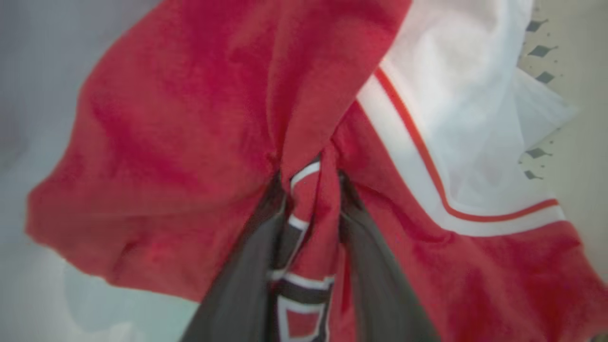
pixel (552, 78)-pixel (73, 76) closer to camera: pixel (552, 78)
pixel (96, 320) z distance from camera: 10 cm
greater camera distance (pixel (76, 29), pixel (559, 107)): pixel (76, 29)
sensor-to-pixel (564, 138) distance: 11 cm
